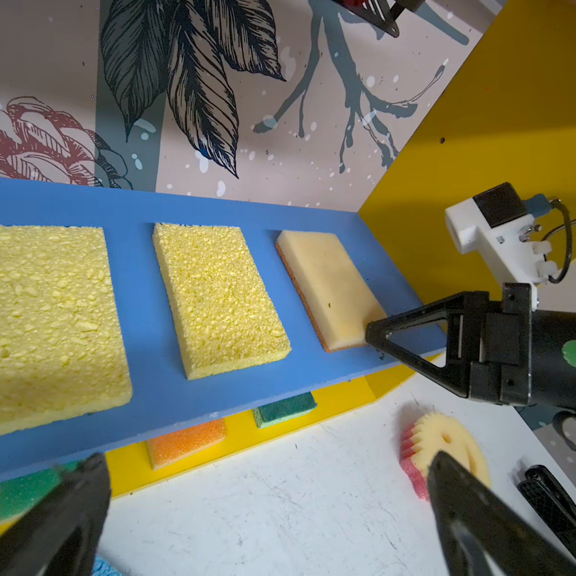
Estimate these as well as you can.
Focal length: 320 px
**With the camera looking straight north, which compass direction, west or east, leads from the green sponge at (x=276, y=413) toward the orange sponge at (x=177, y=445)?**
West

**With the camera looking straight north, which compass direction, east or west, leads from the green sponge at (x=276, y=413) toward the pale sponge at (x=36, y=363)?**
West

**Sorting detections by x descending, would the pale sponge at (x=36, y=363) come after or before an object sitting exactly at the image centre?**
After

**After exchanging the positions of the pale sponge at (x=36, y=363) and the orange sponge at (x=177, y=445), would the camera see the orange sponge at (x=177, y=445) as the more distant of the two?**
No

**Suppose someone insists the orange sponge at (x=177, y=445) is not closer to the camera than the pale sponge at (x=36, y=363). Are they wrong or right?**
Right

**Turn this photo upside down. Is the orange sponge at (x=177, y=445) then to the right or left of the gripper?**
Right

